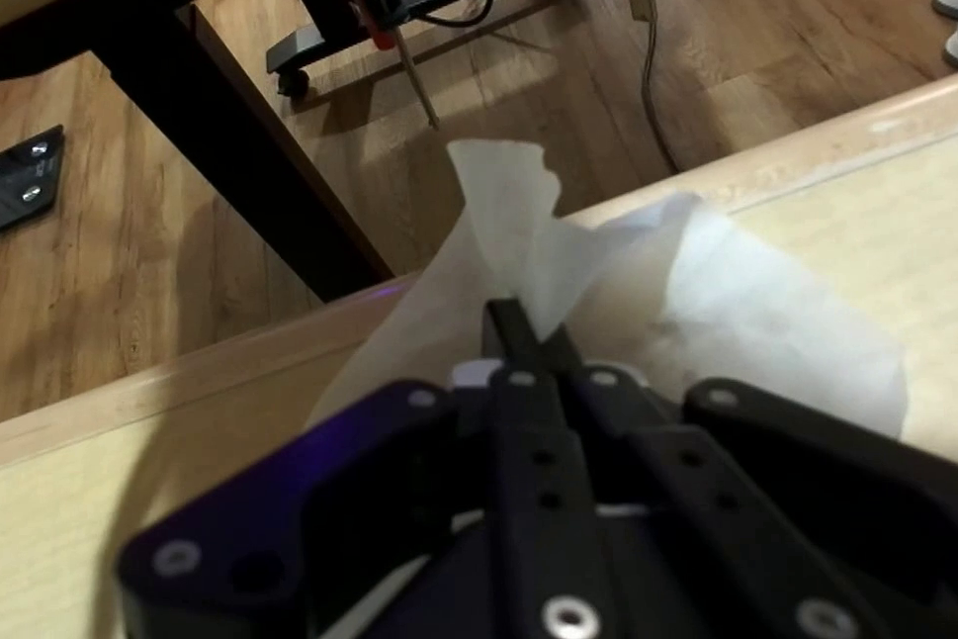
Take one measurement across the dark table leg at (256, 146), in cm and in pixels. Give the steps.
Real size ≈ 8.6 cm
Endpoints: (211, 182), (283, 125)
Size in the image = √((283 − 211)² + (182 − 125)²) = 92 px
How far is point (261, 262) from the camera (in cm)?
133.2
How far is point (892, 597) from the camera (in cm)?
8.0
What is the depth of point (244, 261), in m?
1.35
